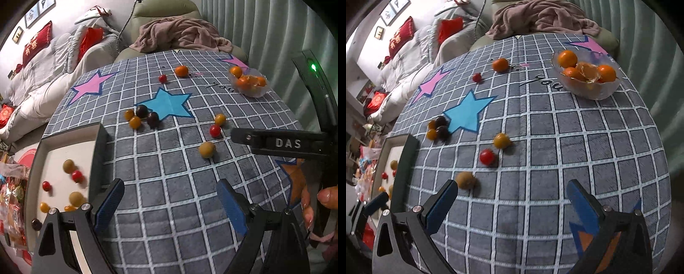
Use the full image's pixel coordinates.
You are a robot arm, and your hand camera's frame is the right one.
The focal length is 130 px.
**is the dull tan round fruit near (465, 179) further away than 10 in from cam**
No.

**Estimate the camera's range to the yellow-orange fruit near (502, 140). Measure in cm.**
16.8 cm.

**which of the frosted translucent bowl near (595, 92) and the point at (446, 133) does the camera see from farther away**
The point at (446, 133).

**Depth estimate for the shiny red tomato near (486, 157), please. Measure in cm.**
16.5 cm.

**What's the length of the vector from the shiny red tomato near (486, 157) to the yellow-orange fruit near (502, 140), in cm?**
2.9 cm.

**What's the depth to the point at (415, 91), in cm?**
42.7 cm.

